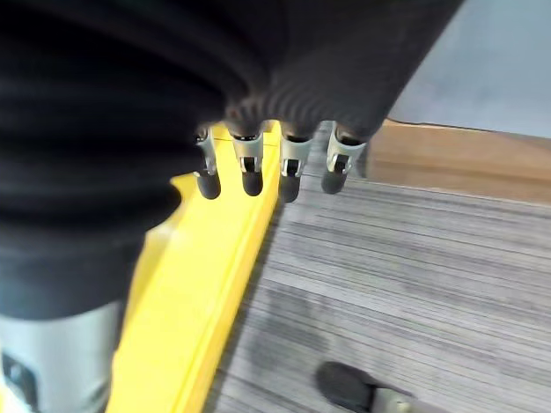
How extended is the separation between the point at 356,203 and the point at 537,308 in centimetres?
35.8

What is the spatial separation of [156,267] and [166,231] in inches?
2.55

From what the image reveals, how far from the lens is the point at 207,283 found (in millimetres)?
425

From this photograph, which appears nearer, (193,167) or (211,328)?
(193,167)

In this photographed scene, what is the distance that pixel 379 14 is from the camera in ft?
0.211

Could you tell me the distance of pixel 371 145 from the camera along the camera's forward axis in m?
0.622

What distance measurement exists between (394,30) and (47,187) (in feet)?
0.260

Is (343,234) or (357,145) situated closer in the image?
(357,145)

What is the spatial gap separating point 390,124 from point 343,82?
1.688ft

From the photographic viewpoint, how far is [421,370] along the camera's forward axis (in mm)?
483

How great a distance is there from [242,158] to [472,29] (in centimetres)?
37.6

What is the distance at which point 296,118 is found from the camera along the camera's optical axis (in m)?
0.106

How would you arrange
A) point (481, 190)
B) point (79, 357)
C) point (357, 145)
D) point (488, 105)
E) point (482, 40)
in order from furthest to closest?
point (481, 190) → point (488, 105) → point (482, 40) → point (357, 145) → point (79, 357)

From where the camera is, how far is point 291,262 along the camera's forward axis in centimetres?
61.6

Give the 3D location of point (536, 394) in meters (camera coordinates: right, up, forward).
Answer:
(0.414, -0.298, 0.434)

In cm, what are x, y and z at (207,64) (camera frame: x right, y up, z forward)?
(-1.4, 2.8, 5.7)

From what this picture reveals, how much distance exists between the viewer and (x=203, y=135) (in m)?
0.118

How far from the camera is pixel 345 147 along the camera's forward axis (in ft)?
0.518

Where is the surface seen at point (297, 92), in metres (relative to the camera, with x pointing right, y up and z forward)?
(0.007, 0.035, 0.089)

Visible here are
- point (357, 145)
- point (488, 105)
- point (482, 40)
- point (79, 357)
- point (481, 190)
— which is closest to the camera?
point (79, 357)

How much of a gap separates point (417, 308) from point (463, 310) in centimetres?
7.4

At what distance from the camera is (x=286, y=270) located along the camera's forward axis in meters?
0.611
